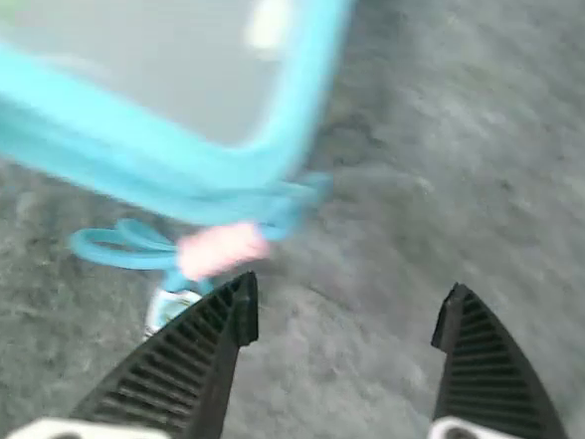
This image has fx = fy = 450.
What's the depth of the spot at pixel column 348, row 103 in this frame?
About 19.8 cm.
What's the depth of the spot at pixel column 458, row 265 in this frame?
About 20.2 cm.
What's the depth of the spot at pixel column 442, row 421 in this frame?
About 7.4 cm.
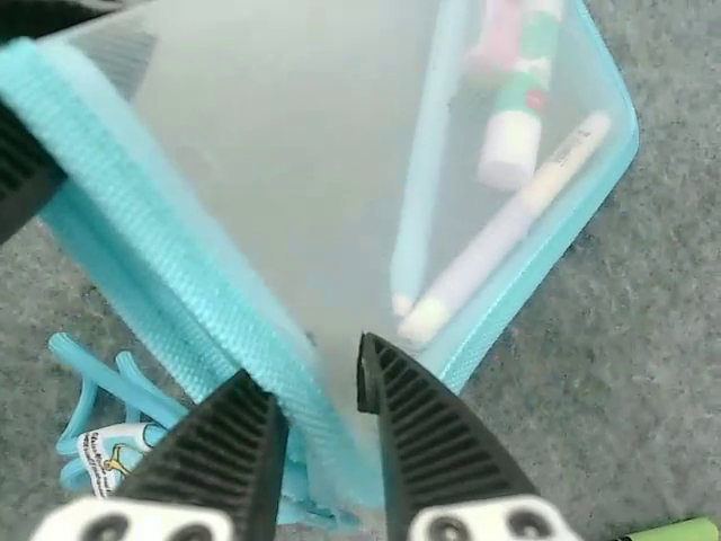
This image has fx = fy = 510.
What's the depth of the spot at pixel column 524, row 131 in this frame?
About 21.3 cm.
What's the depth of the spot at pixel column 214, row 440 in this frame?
About 9.0 cm.
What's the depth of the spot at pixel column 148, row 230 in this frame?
About 9.6 cm.
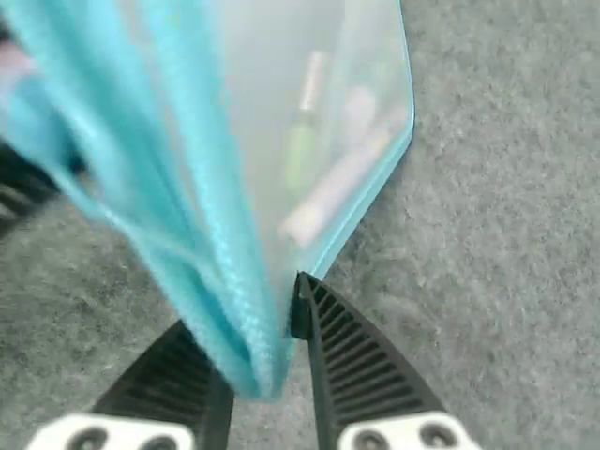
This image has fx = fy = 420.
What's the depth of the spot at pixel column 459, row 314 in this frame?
About 23.8 cm.
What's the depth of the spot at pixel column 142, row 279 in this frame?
About 20.6 cm.
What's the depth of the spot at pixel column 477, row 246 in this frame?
About 24.3 cm.
